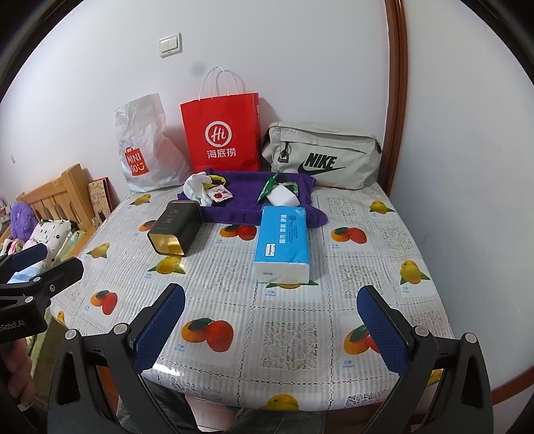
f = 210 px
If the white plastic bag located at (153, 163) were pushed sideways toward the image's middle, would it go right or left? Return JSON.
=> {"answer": "right"}
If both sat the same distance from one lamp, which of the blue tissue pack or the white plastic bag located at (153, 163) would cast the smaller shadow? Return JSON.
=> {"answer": "the blue tissue pack"}
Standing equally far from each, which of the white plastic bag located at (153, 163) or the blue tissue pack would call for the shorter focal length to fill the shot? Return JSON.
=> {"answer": "the white plastic bag"}
